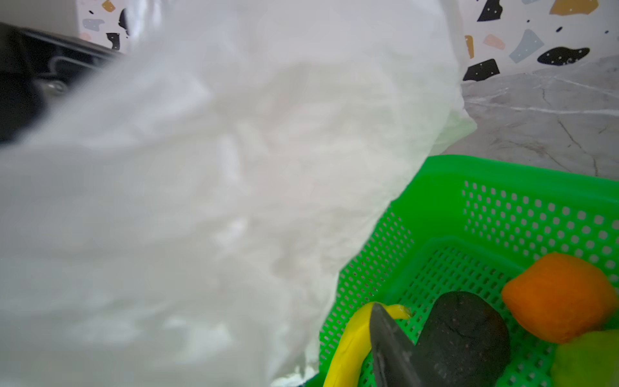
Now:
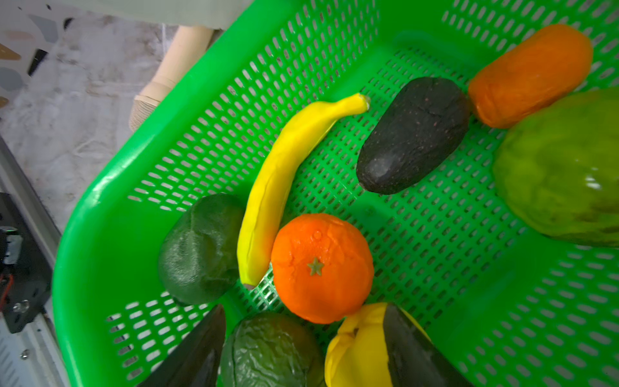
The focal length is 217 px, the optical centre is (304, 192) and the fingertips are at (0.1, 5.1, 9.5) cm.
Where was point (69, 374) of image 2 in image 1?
out of view
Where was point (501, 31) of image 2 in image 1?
[518, 243]
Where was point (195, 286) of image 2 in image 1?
out of view
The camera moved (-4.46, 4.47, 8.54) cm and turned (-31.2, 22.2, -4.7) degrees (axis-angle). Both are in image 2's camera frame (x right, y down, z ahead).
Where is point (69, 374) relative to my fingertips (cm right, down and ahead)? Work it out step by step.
Match in image 1: out of view, so can't triangulate
Depth by eye ≈ 12.1 cm
Right of the camera ≈ -13.2 cm
Down from the camera ≈ 9.5 cm
From the fingertips = (right, down, depth) - fingertips = (-13.2, 9.5, 12.1) - (0.1, 5.1, 9.5) = (-13.3, 4.4, 2.6) cm
Between the fingers? no
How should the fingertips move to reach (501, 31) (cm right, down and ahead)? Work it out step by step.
Match in image 1: (518, 243)
Lens distortion: small
With the camera's turn undone = (518, 243) rotated by (31.2, -22.2, 4.7) degrees = (395, 133)
Shift in x = 395 - 501 = -106 px
Pixels from centre = 395 - 304 = 91 px
Depth = (focal length × move right - pixels from centre × move ahead) / shift = (217 × (-4.46) - 91 × 8.54) / (-106) = (-967.82 - 777.14) / (-106) = -1744.96 / (-106) = 16.5 cm
Right of the camera ≈ 15.1 cm
Down from the camera ≈ -11.5 cm
From the fingertips = (right, down, depth) - fingertips = (15.1, -11.5, 16.5) - (0.1, 5.1, 9.5) = (15.0, -16.6, 7.0) cm
Between the fingers? no
